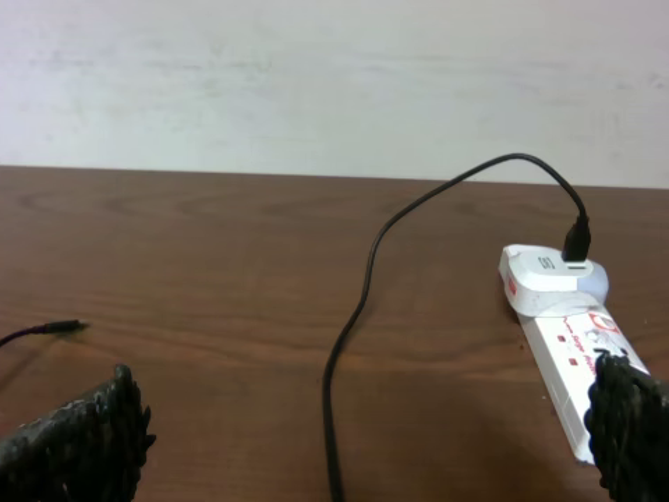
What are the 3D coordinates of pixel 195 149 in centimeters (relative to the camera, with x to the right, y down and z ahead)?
(-18.7, -13.7, 62.3)

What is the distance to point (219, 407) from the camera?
0.980 feet

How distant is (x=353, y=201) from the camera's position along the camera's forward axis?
559 millimetres

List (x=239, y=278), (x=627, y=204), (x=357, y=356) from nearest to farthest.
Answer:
(x=357, y=356) < (x=239, y=278) < (x=627, y=204)

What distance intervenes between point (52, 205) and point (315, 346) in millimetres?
405

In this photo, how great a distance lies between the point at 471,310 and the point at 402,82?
0.313 m

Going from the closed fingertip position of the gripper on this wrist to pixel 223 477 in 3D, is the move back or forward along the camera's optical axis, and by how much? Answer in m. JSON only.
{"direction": "forward", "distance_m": 0.163}

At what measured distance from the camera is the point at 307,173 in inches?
24.64

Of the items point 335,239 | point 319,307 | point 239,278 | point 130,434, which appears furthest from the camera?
point 335,239

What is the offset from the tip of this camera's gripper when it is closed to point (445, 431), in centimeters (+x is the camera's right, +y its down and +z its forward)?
(6.5, 7.8, 18.4)

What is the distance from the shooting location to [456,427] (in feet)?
0.923

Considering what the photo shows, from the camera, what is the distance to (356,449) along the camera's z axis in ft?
0.886

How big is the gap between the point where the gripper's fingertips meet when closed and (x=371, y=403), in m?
0.216

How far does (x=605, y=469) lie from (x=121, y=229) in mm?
507

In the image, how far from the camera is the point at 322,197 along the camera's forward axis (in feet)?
1.862

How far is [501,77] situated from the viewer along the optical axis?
53.8cm

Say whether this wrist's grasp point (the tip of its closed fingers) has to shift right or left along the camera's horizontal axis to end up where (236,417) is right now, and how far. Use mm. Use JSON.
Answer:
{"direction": "left", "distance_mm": 67}

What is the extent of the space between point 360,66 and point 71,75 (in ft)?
1.210

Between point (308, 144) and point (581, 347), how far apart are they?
0.420 meters

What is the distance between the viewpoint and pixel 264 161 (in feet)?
2.041

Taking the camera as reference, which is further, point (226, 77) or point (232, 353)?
point (226, 77)

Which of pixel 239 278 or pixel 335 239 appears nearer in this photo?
pixel 239 278

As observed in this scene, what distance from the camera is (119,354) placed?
0.342m

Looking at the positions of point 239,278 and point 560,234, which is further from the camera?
point 560,234

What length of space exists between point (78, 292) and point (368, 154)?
1.223 feet

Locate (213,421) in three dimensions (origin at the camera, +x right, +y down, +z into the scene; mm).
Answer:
(-76, 108, 289)

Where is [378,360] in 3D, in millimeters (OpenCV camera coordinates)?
(33, 80, 332)
